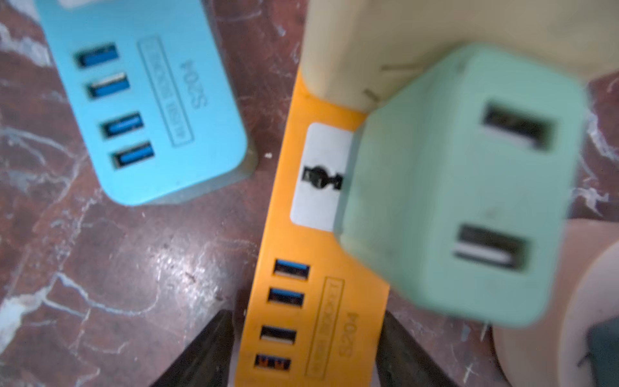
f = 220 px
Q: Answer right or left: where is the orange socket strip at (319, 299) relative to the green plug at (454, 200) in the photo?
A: left
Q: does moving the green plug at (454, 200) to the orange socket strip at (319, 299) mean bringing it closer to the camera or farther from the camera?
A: farther
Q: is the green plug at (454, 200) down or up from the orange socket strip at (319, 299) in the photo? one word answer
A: up
